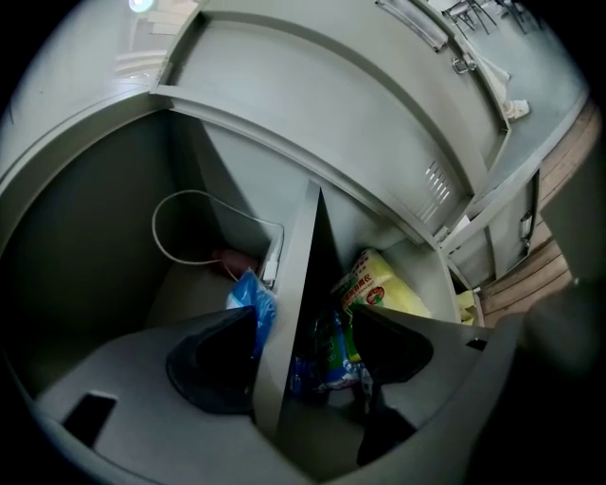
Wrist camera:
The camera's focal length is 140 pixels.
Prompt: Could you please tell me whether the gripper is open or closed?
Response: The gripper is open.

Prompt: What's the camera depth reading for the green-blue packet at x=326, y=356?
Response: The depth is 23.6 centimeters.

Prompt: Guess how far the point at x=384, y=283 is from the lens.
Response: It's 19.6 centimeters away.

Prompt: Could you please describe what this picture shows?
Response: A wide-angle view from above a gripper shows an open grey metal locker with a central divider, holding a white cable and several colourful packets.

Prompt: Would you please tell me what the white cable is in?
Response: The white cable is in the left compartment of the grey metal locker.

